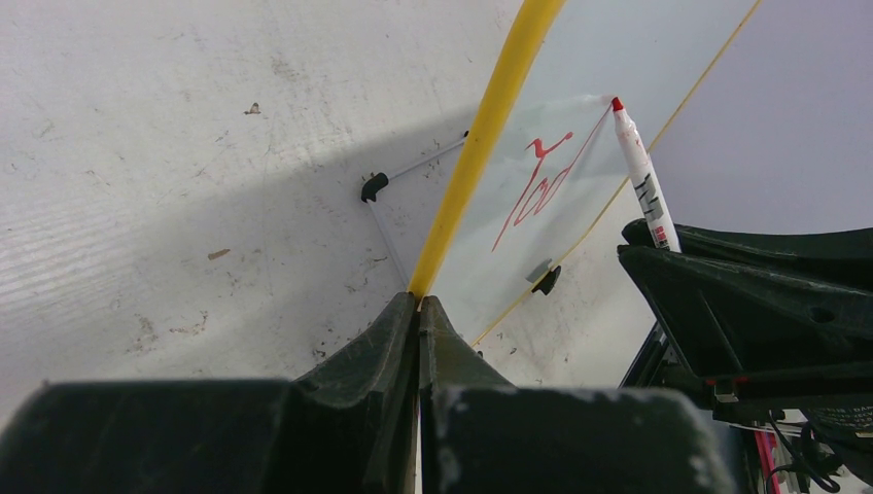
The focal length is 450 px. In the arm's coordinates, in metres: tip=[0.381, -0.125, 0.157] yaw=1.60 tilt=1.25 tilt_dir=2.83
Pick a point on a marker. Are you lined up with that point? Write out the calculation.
Marker: pixel (640, 170)
Spot straight below the gripper: (244, 321)
Error right in the picture ≈ 0.084 m
Error up in the picture ≈ 0.060 m
Picture right, in the arm's axes = (cos(yaw), sin(yaw)) = (cos(1.60), sin(1.60)) = (-0.029, 1.000)
Picture up, in the arm's axes = (-sin(yaw), cos(yaw)) = (-1.000, -0.029)
Move = error right · picture right + error up · picture up = 0.084 · (-0.029, 1.000) + 0.060 · (-1.000, -0.029) = (-0.062, 0.082) m
New position = tip + move = (0.381, -0.125) + (-0.062, 0.082) = (0.319, -0.043) m
Length of the move = √((-0.062)² + 0.082²) = 0.103 m
Lined up (within 0.02 m)? 0.103 ≥ 0.02, so no
